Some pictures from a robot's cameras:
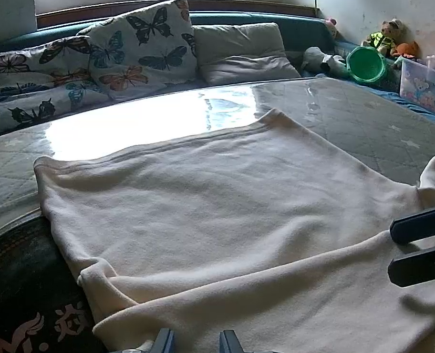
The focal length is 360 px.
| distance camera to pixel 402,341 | 154mm. |
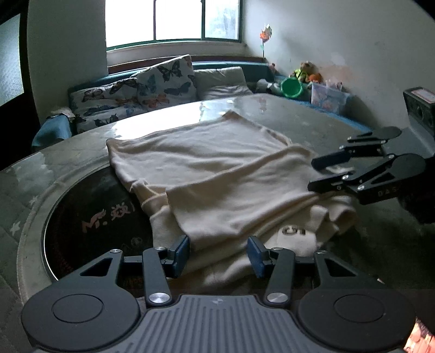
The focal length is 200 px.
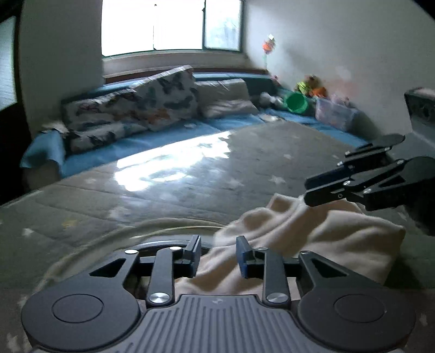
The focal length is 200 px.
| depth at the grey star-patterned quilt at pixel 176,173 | 331mm. |
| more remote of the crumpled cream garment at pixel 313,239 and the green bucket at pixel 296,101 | The green bucket. |
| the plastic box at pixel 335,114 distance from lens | 1620mm. |
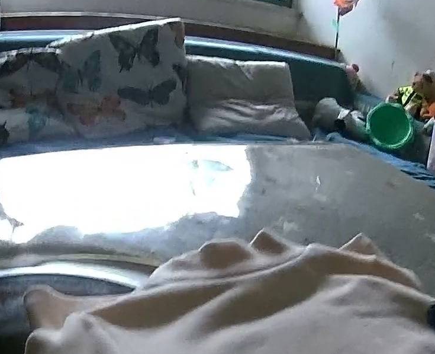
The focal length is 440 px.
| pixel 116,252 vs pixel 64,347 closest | Pixel 64,347. |
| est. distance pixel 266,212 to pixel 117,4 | 2405mm. |
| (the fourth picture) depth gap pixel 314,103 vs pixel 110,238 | 2148mm. |
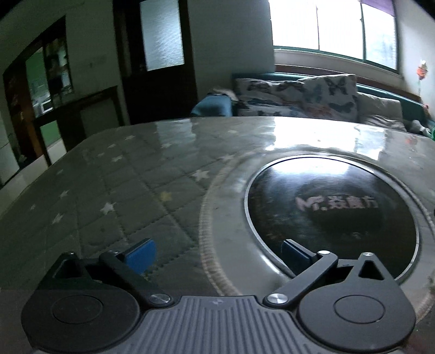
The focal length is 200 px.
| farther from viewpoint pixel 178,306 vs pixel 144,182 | Pixel 144,182. |
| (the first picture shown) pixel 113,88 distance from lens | 1559mm. |
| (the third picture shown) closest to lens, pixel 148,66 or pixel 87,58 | Pixel 87,58. |
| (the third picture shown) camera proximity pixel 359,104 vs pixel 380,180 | Pixel 380,180. |
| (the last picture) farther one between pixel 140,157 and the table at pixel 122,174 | Pixel 140,157. |
